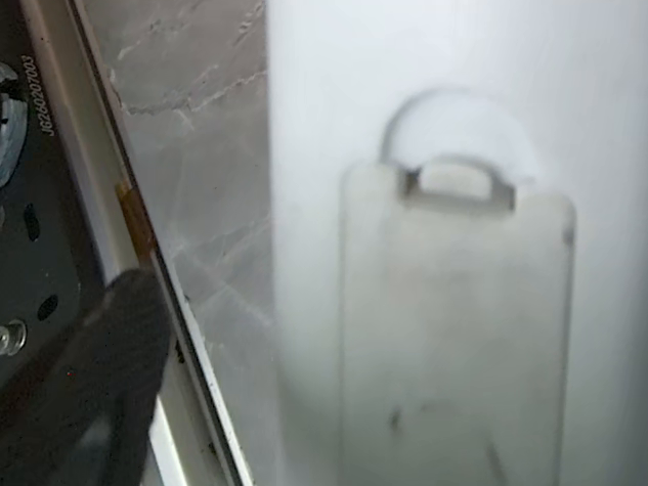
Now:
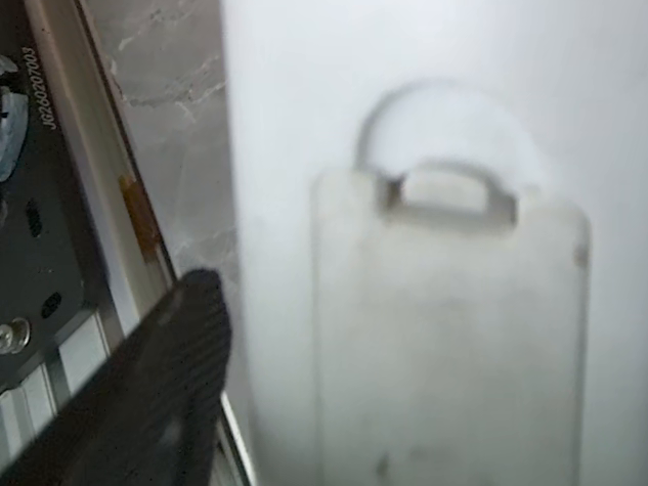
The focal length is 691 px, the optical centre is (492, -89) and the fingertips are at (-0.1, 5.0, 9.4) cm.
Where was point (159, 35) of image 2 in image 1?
[158, 45]
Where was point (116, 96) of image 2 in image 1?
[113, 105]
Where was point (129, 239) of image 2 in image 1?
[125, 244]
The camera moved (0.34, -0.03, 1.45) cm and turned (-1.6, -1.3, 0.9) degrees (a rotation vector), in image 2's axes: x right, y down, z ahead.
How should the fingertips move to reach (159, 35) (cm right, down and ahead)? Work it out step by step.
Match in image 1: (158, 45)
Lens distortion: small
With the camera's turn undone = (158, 45) rotated by (1.6, 1.3, -0.9) degrees = (181, 29)
Shift in x = 181 - 159 = 22 px
Pixels from centre = 181 - 492 = -311 px
Depth = (focal length * move right - pixels from centre * move ahead) / shift = (691 * 0.34 - (-311) * 1.45) / 22 = (234.94 - (-450.95)) / 22 = 685.89 / 22 = 31.2 cm
Right of the camera ~ -15.1 cm
Down from the camera ~ 5.3 cm
From the fingertips = (right, down, depth) - fingertips = (-15.1, 5.3, 31.2) - (-0.1, 5.0, 9.4) = (-15.0, 0.3, 21.8) cm
Between the fingers? no
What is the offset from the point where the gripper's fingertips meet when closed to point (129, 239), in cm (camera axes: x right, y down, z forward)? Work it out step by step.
Match in image 1: (125, 244)
Lens distortion: small
With the camera's turn undone = (125, 244) rotated by (1.6, 1.3, -0.9) degrees = (154, 222)
Shift in x = 154 - 129 = 25 px
Pixels from centre = 154 - 492 = -338 px
Depth = (focal length * move right - pixels from centre * move ahead) / shift = (691 * 0.34 - (-338) * 1.45) / 25 = (234.94 - (-490.1)) / 25 = 725.04 / 25 = 29.0 cm
Right of the camera ~ -15.2 cm
Down from the camera ~ 13.0 cm
From the fingertips = (right, down, depth) - fingertips = (-15.2, 13.0, 29.0) - (-0.1, 5.0, 9.4) = (-15.1, 8.0, 19.6) cm
Between the fingers? no
